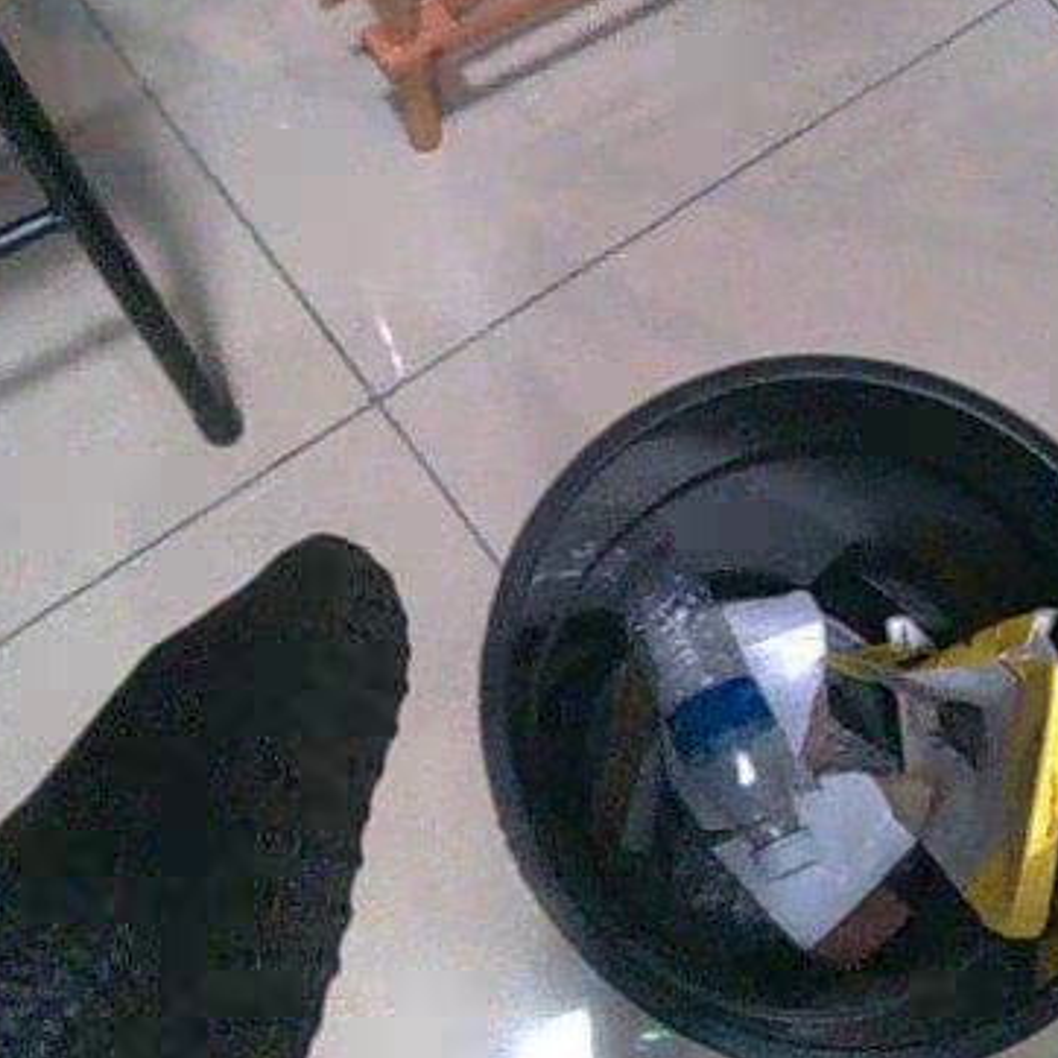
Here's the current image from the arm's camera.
In the real world, how wide is the plastic bottle at (723, 735), in m? 0.048 m
wondering how long the plastic bottle at (723, 735) is
In m, please. 0.160 m
i need the depth for the black rubbish bin at (787, 472)
In m, please. 0.538 m
